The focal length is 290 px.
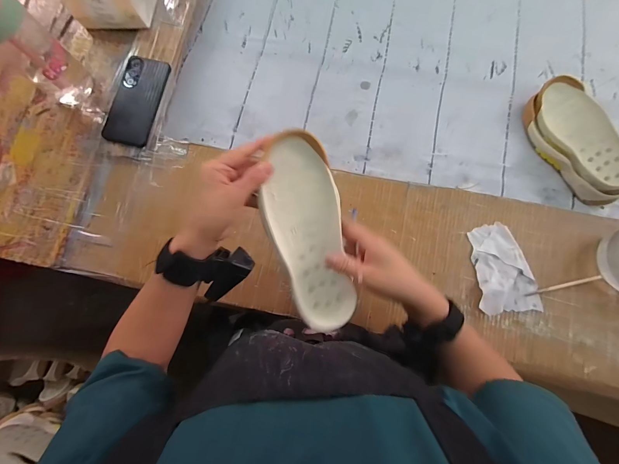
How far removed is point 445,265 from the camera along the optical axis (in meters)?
0.472

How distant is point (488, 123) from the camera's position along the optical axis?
1.799ft

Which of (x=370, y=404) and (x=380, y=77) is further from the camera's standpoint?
(x=380, y=77)

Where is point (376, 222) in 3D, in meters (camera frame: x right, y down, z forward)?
(0.113, -0.017, 0.493)

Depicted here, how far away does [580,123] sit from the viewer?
50.2cm

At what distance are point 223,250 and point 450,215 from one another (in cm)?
36.5

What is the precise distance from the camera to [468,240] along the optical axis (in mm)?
476

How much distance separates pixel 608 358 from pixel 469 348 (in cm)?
31.1

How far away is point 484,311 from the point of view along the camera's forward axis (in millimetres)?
443

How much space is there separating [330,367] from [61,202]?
21.94 inches

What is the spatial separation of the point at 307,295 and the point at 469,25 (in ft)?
2.089

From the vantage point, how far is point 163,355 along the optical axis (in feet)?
1.143

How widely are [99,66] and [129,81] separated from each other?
93 millimetres

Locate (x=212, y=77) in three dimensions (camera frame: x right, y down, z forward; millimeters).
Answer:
(-199, -319, 603)

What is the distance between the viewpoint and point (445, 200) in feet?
1.607

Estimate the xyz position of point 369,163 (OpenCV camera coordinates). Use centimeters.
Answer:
(11.1, -12.8, 54.5)

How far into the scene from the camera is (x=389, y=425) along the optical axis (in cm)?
20.3

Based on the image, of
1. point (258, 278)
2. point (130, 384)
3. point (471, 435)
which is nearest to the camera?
point (471, 435)

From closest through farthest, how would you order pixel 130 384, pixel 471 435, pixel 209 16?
pixel 471 435 < pixel 130 384 < pixel 209 16

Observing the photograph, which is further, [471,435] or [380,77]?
[380,77]

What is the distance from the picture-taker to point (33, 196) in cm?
52.2

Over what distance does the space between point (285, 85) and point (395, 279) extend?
47.4cm

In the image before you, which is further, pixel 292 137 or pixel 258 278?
pixel 258 278
